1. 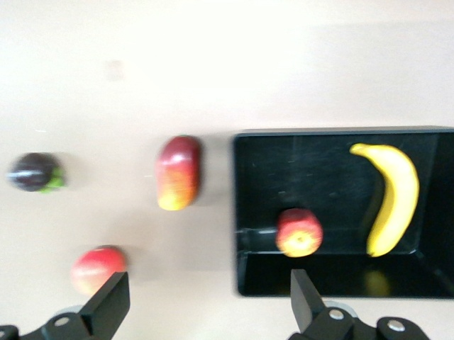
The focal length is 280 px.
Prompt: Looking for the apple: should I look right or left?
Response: right

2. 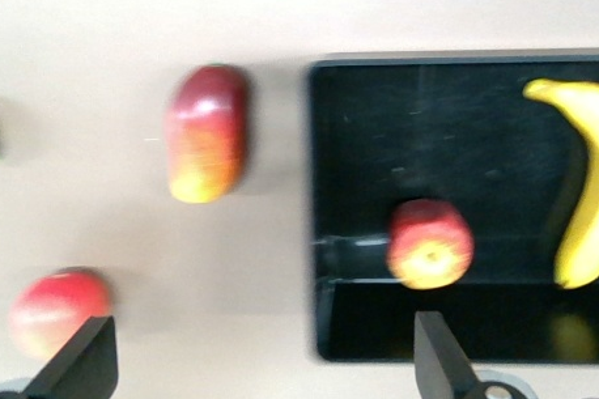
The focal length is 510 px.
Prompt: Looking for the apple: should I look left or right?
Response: right

